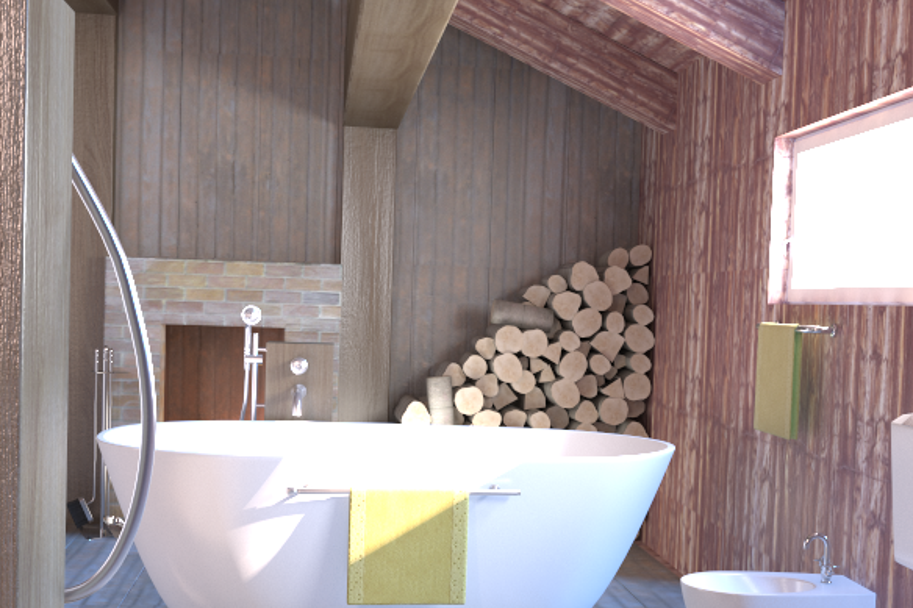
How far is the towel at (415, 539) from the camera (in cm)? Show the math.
Endpoints: (348, 546), (467, 546)
True size: about 36.6 cm
Size in the image = 467 - 348 = 119 px
Focal length: about 1390 px
Depth = focal length * true size / size in the image = 1390 * 36.6 / 119 = 427.5 cm
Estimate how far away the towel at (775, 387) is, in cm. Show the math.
Endpoints: (781, 323), (775, 436)
True size: about 36.6 cm
Size in the image = sqrt((781 - 775)^2 + (436 - 323)^2) = 113 px
Depth = focal length * true size / size in the image = 1390 * 36.6 / 113 = 450.2 cm
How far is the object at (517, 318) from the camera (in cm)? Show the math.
Endpoints: (489, 313), (553, 319)
True size: about 30.9 cm
Size in the image = sqrt((553 - 489)^2 + (319 - 313)^2) = 64 px
Depth = focal length * true size / size in the image = 1390 * 30.9 / 64 = 671.1 cm
